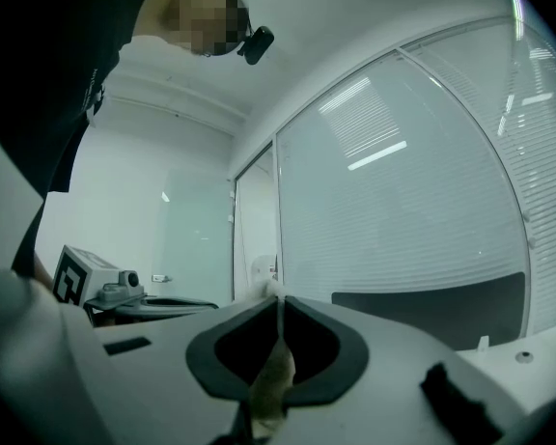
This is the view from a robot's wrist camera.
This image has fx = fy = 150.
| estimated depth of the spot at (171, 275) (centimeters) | 131.7 |
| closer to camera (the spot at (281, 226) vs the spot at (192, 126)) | spot at (281, 226) |
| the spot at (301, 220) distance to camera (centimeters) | 91.9 |
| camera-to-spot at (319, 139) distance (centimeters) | 89.0 |
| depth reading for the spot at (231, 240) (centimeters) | 177.7 |
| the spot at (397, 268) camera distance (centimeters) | 47.2 |
